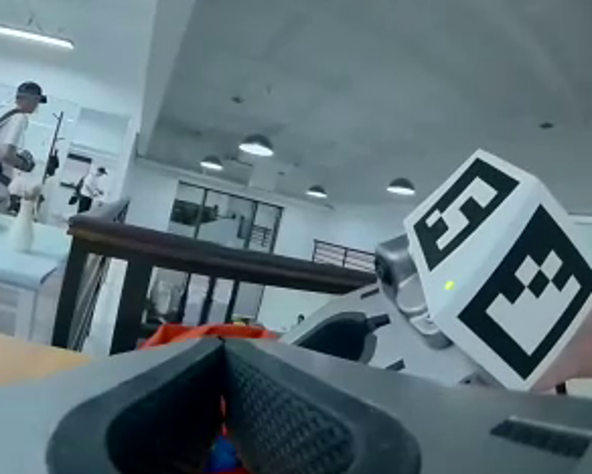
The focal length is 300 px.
Question: The spot at pixel (451, 353) is it farther from camera than the spot at pixel (282, 361)?
Answer: Yes.

Question: Tell me how far into the scene the spot at pixel (333, 13) sits, measured from the camera. Use a full sentence.
Answer: Seen from the camera, the spot at pixel (333, 13) lies at a depth of 2.80 metres.

Question: Give me the direct distance from the spot at pixel (197, 252) to the spot at pixel (341, 19). Use a full sentence.
Answer: The distance from the spot at pixel (197, 252) to the spot at pixel (341, 19) is 3.33 metres.

Question: Camera distance of the spot at pixel (197, 252)? Use a full sentence.
Answer: The z-distance from the camera to the spot at pixel (197, 252) is 0.70 metres.

Question: I want to know how far the spot at pixel (337, 21) is from the camera. Use a full sentence.
Answer: The distance between the lens and the spot at pixel (337, 21) is 2.92 metres.

Question: Answer this for the image: the spot at pixel (268, 88) closer to the camera than the spot at pixel (341, 19)?
Answer: No.

